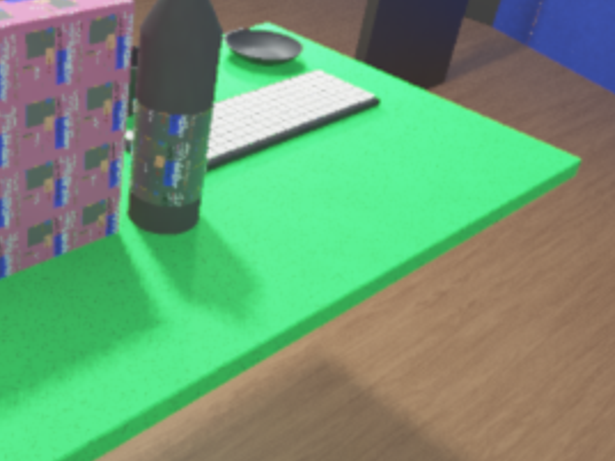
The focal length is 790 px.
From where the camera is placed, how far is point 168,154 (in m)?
0.844

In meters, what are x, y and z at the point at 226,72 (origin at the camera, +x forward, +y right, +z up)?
(1.316, -0.138, 0.266)

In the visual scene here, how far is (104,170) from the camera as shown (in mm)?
824

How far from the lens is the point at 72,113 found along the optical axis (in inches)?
29.50

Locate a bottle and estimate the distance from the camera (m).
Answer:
(175, 102), 0.810 m

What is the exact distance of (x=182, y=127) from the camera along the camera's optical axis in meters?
0.829

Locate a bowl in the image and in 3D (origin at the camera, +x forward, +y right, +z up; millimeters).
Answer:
(262,47), at (1420, -83, 330)

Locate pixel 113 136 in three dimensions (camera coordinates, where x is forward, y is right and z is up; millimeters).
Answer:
(810, -203, 99)

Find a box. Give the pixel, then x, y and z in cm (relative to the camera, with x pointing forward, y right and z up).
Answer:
(17, 129), at (70.6, -27.1, 9.5)

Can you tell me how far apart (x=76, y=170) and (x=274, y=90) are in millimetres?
512

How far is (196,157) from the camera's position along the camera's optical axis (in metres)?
0.863

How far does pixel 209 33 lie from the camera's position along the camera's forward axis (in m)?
0.790

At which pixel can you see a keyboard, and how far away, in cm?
(278, 115), 117.3 cm

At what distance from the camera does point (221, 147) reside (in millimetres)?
1063

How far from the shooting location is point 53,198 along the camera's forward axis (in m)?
0.786
